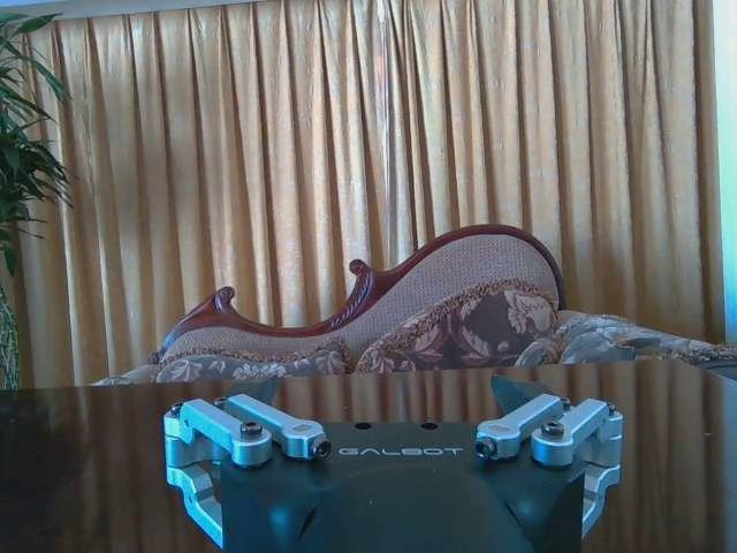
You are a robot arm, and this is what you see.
- Camera distance of point 255,198?
A: 3.78 meters
B: 1.49 meters
C: 2.37 meters
- C
- Measure how far point 135,139 and point 264,303 are from each other.
A: 0.66 meters
B: 0.39 meters
C: 1.12 meters
- C
- distance camera point 413,181
A: 2.34 meters
B: 3.84 meters
- A
- What depth does the camera see point 103,328 at?
A: 3.80 meters
B: 2.44 meters
- B
- Point 711,327: less than 1 meter from camera?
A: No
B: Yes
- A
- what depth is point 264,303 at
A: 1.56 meters
B: 1.02 meters
C: 2.39 meters
- C
- I want to know how far point 135,139 is from the camera.
A: 2.39 meters
B: 1.22 meters
C: 4.69 meters
- A
